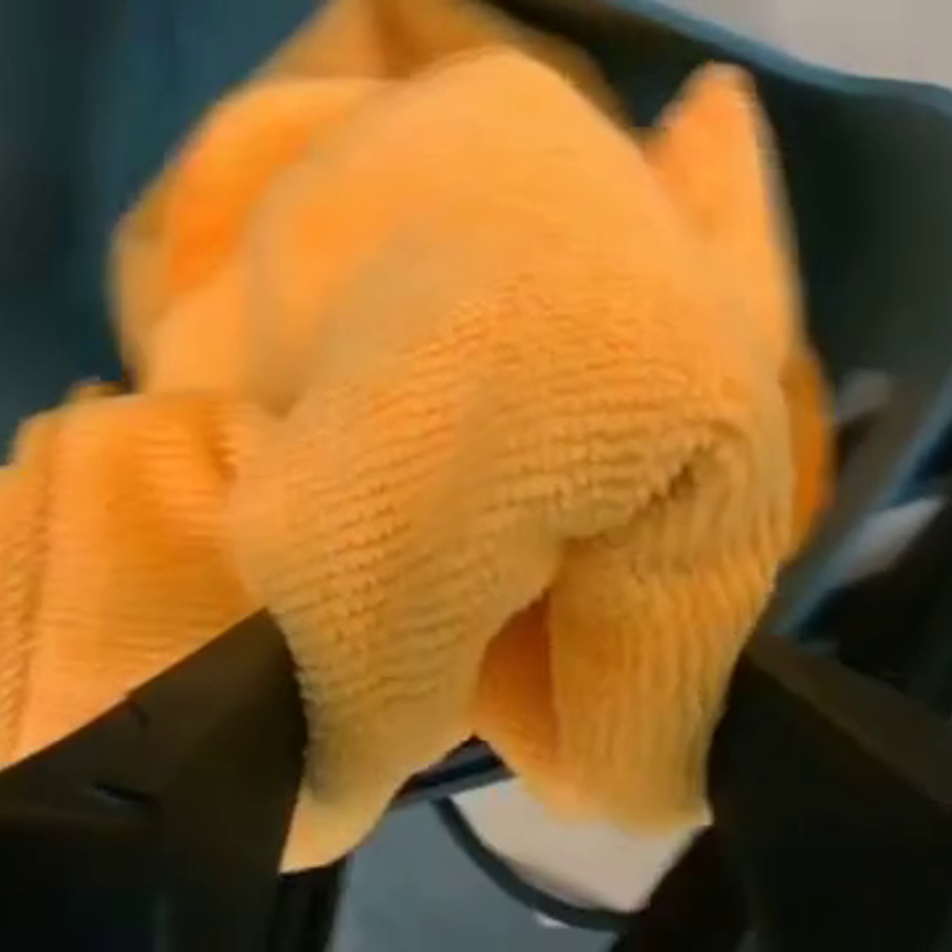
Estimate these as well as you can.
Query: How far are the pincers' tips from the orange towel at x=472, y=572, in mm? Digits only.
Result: 30
